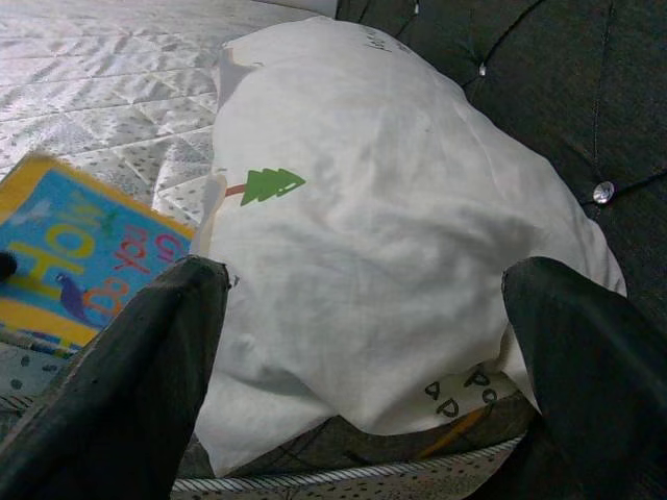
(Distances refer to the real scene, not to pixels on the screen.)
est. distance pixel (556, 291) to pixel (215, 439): 0.271 m
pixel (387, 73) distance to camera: 0.407 m
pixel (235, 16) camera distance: 1.082 m
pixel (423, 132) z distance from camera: 0.334 m
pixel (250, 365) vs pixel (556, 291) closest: Pixel (556, 291)
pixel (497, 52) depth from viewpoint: 0.491 m
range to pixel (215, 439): 0.289 m
